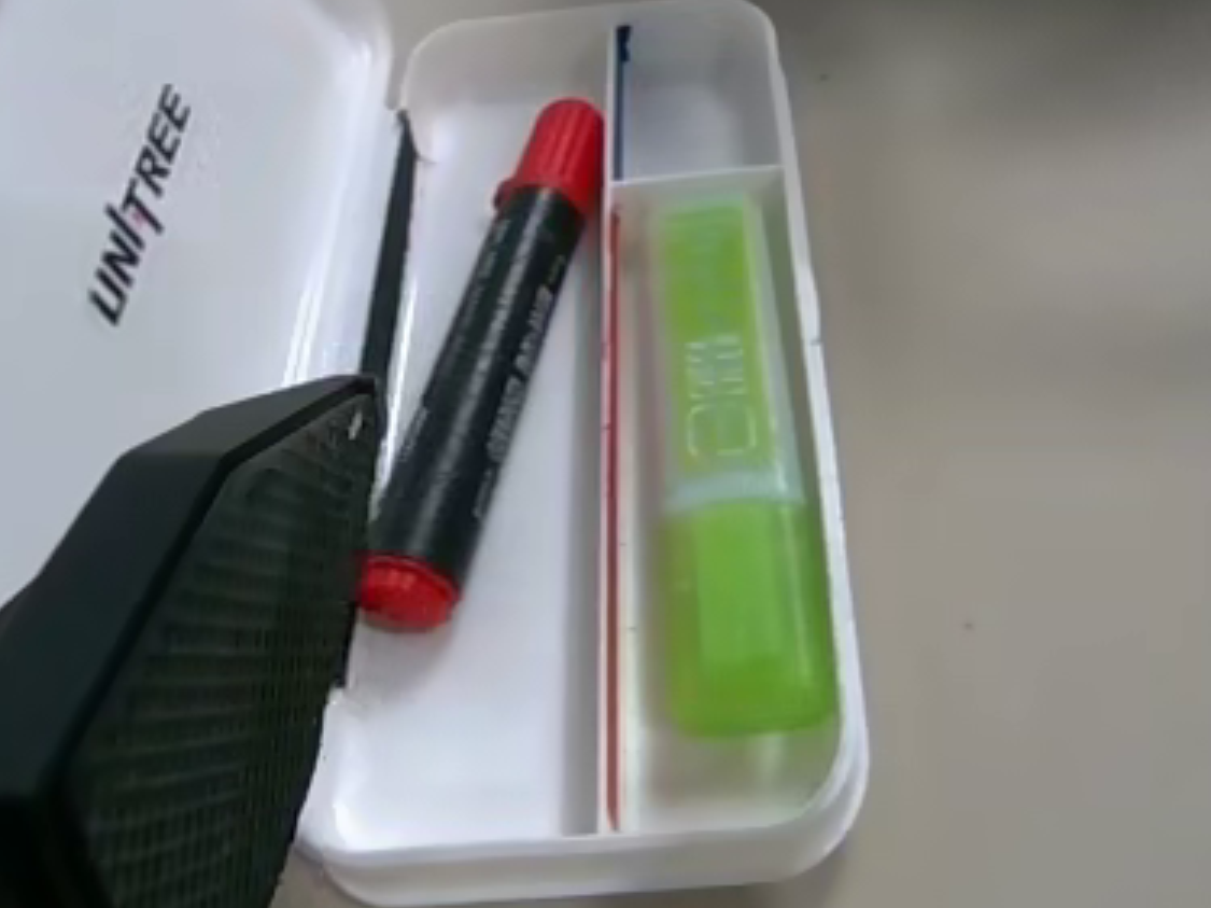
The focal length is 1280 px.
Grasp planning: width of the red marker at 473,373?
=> About 0.016m
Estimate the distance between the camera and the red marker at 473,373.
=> About 0.224m
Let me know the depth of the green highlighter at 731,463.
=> About 0.206m
